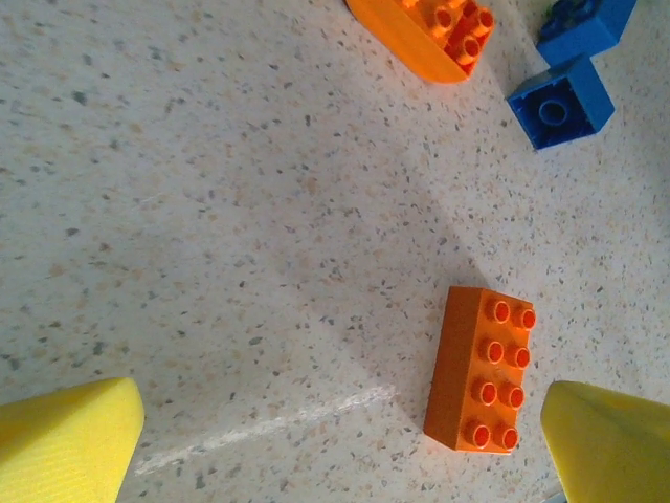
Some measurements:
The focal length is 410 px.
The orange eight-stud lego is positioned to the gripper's right.
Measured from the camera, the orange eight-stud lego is 16.2 cm away.
